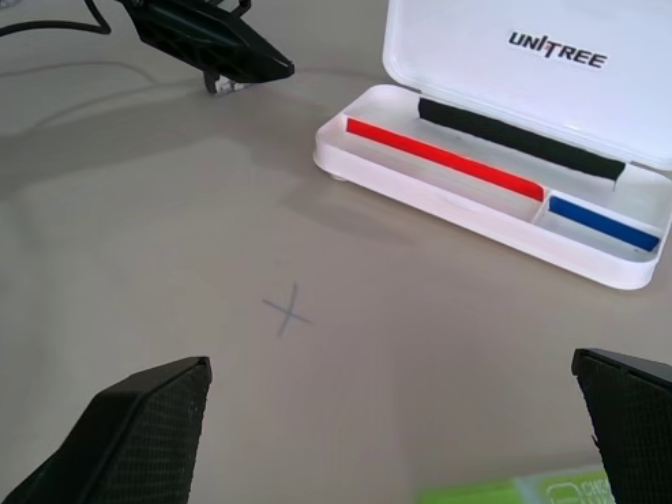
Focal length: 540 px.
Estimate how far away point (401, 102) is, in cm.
36.7
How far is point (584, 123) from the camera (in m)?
0.31
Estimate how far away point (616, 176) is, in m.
0.32
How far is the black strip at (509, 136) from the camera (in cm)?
33.8
